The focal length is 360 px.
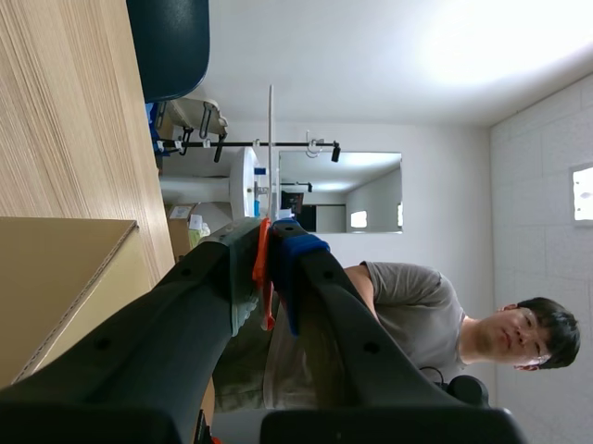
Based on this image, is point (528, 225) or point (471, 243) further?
point (471, 243)

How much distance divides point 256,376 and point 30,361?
3.310 ft

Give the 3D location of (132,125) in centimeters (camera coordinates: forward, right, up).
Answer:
(43.7, -20.5, 11.5)

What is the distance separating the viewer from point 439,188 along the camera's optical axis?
2.525 m

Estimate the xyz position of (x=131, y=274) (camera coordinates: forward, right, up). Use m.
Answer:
(0.175, -0.083, -0.026)

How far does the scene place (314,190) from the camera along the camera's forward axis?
9.224 feet

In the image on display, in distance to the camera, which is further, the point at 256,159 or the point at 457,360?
the point at 256,159

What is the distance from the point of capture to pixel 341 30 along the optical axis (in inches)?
56.64

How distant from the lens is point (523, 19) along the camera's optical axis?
136.0 centimetres

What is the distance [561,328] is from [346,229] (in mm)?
1983

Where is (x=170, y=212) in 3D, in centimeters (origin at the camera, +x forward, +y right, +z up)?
(216.7, -78.4, 4.6)

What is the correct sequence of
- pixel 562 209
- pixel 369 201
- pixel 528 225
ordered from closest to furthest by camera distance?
1. pixel 562 209
2. pixel 528 225
3. pixel 369 201

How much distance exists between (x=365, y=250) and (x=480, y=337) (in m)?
1.632

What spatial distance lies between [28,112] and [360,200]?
2610 mm

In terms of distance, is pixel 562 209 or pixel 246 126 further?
pixel 246 126

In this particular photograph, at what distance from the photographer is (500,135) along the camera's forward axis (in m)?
2.415

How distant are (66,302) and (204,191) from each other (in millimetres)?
2248

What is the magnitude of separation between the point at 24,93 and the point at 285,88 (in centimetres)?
184.7

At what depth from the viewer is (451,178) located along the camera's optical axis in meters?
2.526

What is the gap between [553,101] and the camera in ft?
6.420

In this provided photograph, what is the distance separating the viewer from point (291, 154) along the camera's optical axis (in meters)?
2.531

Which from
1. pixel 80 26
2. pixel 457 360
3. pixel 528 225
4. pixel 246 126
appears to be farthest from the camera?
pixel 246 126

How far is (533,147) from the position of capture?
2.121 meters
